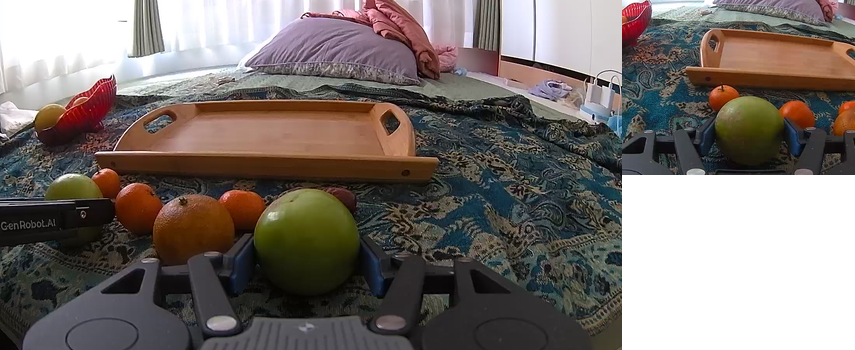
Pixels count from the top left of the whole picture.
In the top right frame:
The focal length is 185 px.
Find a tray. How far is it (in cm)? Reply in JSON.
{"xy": [784, 58], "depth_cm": 36.3}
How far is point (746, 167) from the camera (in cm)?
13.9
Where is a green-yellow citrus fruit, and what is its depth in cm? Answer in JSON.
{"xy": [749, 129], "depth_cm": 11.6}
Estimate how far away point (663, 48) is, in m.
0.36
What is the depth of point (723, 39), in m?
0.43
